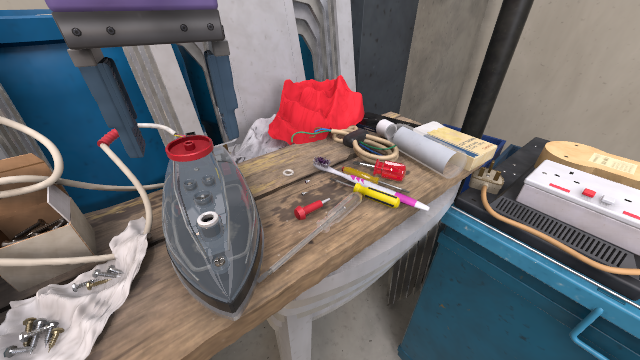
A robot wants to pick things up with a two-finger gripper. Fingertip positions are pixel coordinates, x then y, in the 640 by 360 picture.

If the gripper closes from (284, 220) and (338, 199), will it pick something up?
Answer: Yes

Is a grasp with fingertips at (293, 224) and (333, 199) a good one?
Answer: Yes

